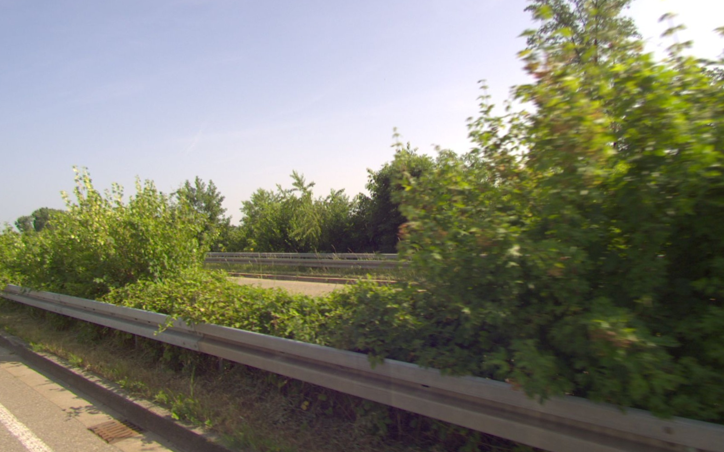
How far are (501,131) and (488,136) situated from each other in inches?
6.0

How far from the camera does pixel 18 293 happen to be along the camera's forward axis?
797 cm

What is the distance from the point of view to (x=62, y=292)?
23.1ft

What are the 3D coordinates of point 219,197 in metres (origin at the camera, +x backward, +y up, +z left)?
(-36.85, 2.22, 11.51)

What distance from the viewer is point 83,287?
6.35 meters

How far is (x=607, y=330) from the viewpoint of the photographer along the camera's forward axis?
202 centimetres

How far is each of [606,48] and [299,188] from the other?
78.5 ft

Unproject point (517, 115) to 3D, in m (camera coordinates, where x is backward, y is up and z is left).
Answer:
(-3.36, 0.78, -1.13)

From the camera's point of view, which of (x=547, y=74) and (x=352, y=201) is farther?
(x=352, y=201)

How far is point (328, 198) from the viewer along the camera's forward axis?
1045 inches

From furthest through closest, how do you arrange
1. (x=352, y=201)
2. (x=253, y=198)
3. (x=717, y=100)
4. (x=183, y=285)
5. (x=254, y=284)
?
(x=253, y=198) → (x=352, y=201) → (x=183, y=285) → (x=254, y=284) → (x=717, y=100)

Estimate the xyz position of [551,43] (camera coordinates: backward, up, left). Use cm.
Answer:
(-196, 74, -79)

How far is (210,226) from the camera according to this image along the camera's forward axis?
7.23 metres

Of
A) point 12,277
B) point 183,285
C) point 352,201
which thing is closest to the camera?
point 183,285

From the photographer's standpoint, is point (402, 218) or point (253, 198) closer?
point (402, 218)

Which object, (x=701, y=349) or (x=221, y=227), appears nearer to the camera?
(x=701, y=349)

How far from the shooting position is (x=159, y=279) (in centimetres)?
621

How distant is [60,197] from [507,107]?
22.6 feet

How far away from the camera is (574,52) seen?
73.2 inches

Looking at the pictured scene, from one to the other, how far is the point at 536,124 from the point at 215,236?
17.2 feet

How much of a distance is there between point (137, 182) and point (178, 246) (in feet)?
3.92

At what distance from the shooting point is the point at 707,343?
1.93m

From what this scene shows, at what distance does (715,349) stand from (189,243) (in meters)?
6.02
